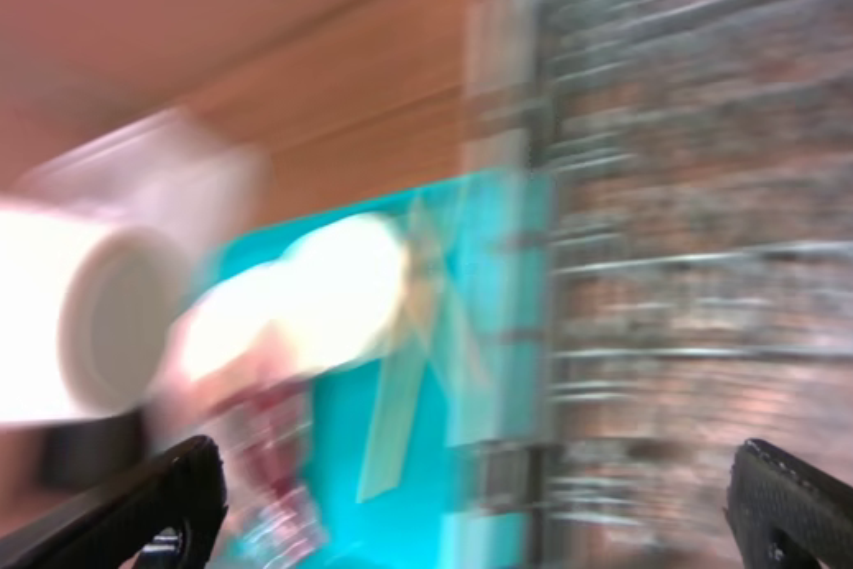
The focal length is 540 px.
<question>How much further along its pointing direction must the tool tip go to reach the level of the dish rack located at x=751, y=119? Tell me briefly.</question>
<answer>About 25.3 cm, forward only.</answer>
<question>Is the gripper more to the left than the dish rack is?</question>
<answer>yes</answer>
